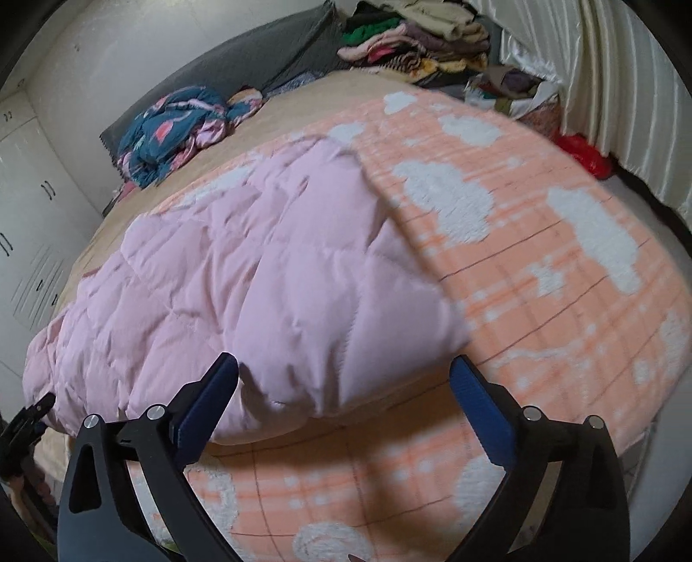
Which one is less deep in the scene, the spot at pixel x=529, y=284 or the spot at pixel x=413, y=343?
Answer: spot at pixel x=413, y=343
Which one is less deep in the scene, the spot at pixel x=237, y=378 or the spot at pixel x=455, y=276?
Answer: spot at pixel x=237, y=378
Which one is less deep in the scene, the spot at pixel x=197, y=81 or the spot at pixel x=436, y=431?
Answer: spot at pixel x=436, y=431
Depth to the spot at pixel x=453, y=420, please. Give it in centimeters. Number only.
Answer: 14.9
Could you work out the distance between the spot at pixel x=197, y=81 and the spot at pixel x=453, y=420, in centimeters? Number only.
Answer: 228.7
